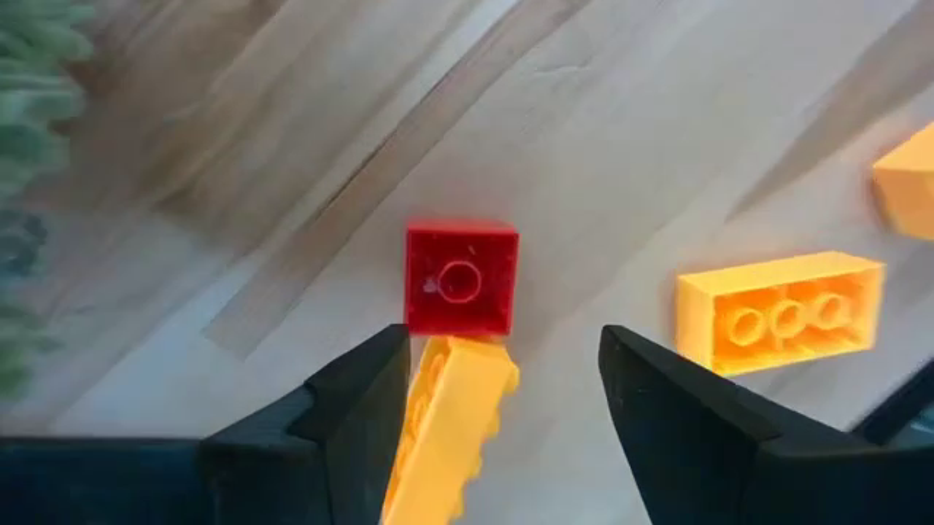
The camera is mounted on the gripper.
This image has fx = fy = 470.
Input: camera to the yellow-orange block located at [774, 314] distance pls
(in centimeters)
Output: Estimated at 15.7 cm.
Input: Is the yellow-orange block located at [774, 314]'s width bigger than 2.3 cm?
Output: yes
Input: How long is it, the yellow-orange block located at [774, 314], in centimeters?
Output: About 6.8 cm.
Input: Please determine how far apart the long orange block located at [902, 169] and the small red block located at [461, 253] are. (in centimeters)
Output: It comes to 15.4 cm.
